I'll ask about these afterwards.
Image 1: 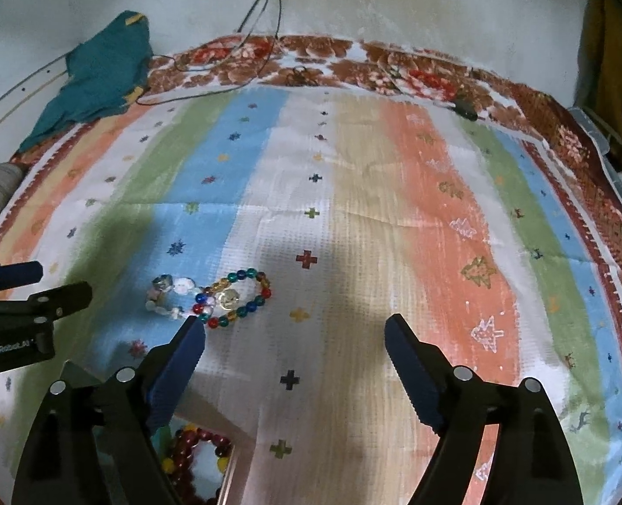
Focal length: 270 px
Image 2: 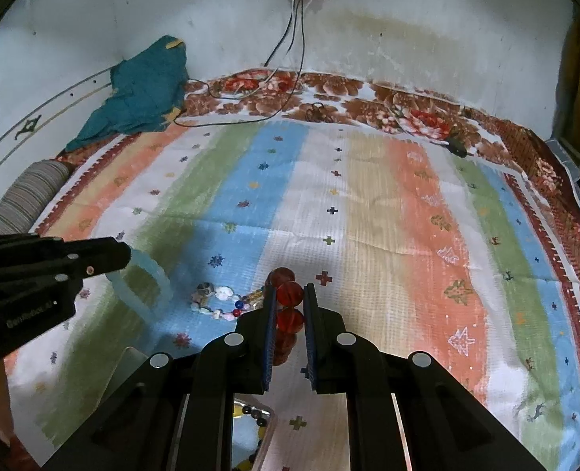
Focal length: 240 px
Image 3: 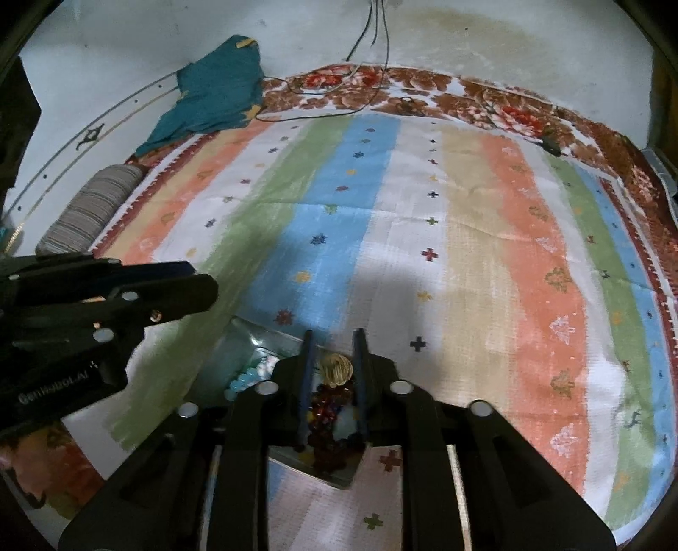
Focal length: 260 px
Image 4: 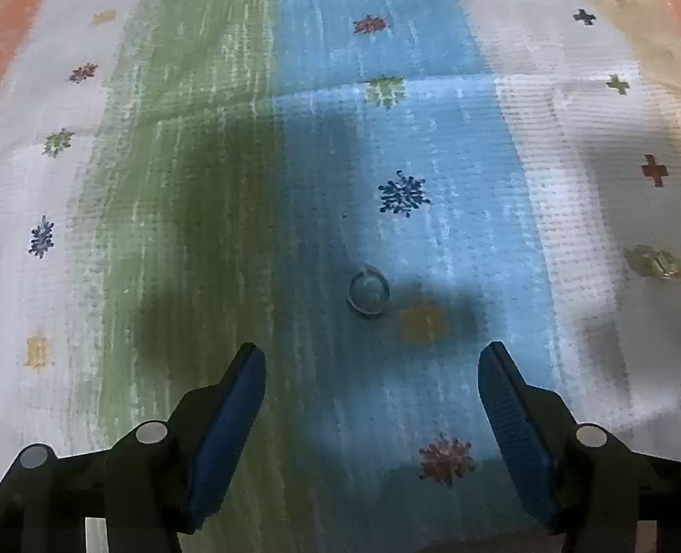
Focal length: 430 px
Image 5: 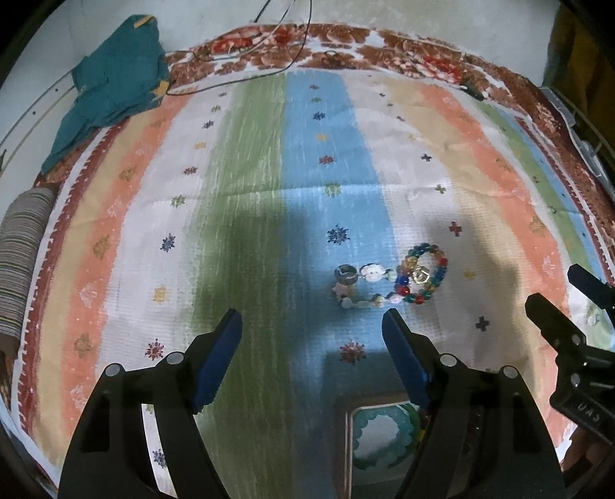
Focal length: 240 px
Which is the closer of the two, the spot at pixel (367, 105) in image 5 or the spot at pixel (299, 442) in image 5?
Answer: It looks like the spot at pixel (299, 442) in image 5 is nearer.
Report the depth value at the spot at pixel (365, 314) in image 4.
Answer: The spot at pixel (365, 314) in image 4 sits about 17.2 cm away.
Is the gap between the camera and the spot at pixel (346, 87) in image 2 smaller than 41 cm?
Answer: no
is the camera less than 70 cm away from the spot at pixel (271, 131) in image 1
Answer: yes
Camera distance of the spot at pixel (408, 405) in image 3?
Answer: 6.8 cm from the camera.
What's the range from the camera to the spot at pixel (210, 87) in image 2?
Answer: About 77.2 cm.
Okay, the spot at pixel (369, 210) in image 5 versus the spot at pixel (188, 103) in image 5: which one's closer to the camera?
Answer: Looks like the spot at pixel (369, 210) in image 5.
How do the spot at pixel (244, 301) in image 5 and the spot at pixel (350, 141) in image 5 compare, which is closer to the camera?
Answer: Looks like the spot at pixel (244, 301) in image 5.
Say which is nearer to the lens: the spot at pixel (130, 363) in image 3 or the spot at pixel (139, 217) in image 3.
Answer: The spot at pixel (130, 363) in image 3 sits closer.
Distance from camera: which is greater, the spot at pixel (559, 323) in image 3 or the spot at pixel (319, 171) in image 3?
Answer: The spot at pixel (319, 171) in image 3 is deeper.
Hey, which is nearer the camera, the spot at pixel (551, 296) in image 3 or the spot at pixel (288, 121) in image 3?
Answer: That's the spot at pixel (551, 296) in image 3.
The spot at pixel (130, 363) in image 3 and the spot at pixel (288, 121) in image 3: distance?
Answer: 64.3 cm
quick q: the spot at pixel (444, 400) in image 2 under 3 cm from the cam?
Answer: no
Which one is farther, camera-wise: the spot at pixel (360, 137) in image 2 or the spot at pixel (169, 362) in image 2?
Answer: The spot at pixel (360, 137) in image 2.
